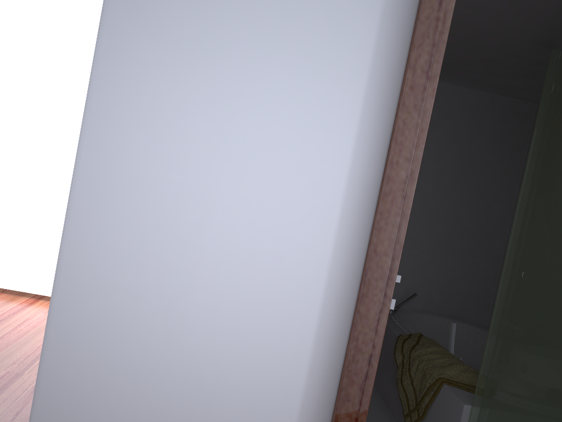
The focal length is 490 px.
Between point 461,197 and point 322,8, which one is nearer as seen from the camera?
point 322,8

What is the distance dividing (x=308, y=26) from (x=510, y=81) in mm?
2869

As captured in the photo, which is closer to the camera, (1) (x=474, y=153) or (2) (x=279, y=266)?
(2) (x=279, y=266)

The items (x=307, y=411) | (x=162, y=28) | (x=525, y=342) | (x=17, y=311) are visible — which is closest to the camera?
(x=162, y=28)

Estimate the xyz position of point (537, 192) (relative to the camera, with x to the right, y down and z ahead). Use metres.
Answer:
(1.10, -0.08, 2.08)

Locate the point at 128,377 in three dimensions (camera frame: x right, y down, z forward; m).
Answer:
(-0.38, 0.41, 1.20)

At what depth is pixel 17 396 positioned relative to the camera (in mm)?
2373

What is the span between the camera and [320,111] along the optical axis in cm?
120

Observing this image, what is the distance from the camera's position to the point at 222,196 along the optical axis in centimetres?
119

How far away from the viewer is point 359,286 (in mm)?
1234

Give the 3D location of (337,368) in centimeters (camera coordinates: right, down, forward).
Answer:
(15, 40, 124)

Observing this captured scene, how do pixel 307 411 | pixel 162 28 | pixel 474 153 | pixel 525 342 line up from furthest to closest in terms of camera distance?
pixel 474 153
pixel 525 342
pixel 307 411
pixel 162 28

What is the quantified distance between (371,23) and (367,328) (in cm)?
75

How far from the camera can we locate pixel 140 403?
1210mm

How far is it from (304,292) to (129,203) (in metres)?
0.48

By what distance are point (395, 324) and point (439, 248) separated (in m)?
0.87

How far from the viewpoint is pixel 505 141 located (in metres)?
3.97

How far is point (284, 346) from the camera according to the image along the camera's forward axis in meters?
1.23

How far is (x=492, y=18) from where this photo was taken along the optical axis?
2.53m

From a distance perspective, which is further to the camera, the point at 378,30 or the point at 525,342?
the point at 525,342

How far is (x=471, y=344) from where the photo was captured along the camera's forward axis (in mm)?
3747

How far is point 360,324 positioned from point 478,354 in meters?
2.93

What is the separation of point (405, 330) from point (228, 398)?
232 centimetres
